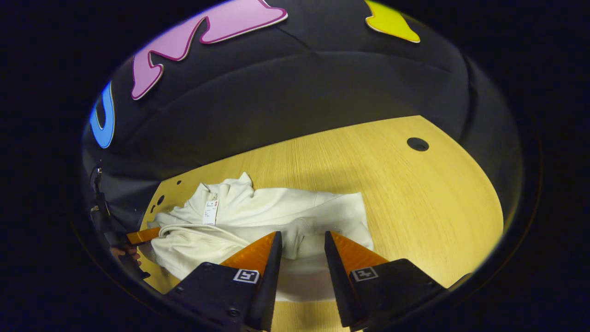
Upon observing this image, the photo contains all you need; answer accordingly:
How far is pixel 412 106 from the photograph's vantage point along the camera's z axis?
302mm

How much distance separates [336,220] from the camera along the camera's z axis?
0.18 m

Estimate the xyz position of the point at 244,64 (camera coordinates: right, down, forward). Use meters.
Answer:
(-0.092, -0.214, 0.190)

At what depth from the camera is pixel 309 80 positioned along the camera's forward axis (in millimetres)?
244

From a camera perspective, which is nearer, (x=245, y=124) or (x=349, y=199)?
(x=349, y=199)

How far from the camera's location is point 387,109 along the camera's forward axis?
322mm

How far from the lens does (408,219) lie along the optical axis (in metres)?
0.15

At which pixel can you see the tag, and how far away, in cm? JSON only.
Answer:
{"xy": [210, 210], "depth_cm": 27.2}

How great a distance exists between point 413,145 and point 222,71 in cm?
43.4

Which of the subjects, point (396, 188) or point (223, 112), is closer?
point (396, 188)

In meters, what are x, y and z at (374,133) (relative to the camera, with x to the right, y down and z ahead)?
(0.197, -0.104, 0.328)

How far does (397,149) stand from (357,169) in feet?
0.38

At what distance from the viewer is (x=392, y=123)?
339mm

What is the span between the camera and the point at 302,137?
0.40 m

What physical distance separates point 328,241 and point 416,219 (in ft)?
0.48

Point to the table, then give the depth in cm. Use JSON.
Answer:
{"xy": [415, 208], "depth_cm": 16.3}

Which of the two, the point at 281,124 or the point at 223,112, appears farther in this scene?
the point at 281,124

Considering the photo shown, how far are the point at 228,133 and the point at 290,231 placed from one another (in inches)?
11.91

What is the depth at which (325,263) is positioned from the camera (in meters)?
0.14
